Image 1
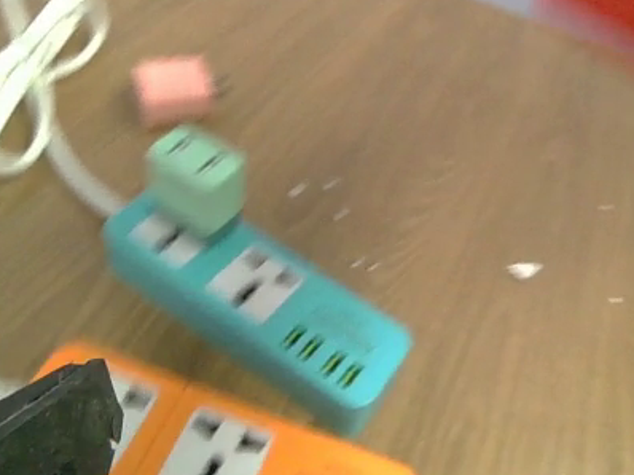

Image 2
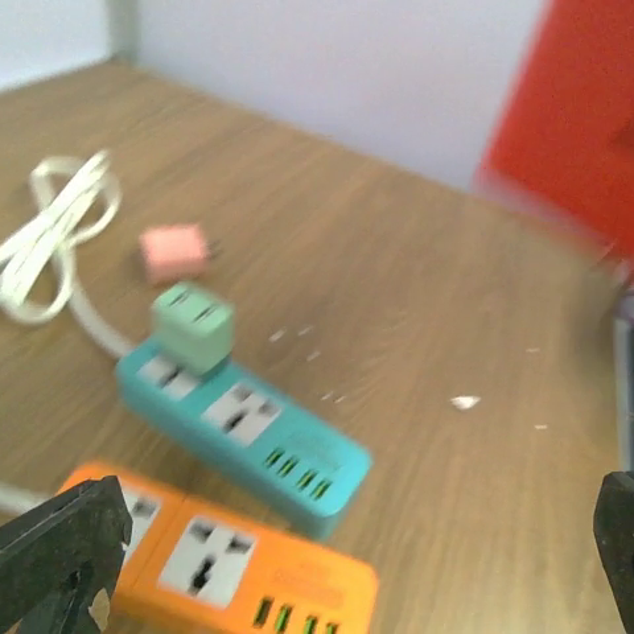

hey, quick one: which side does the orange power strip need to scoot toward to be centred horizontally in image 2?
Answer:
right
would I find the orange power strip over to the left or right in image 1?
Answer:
left
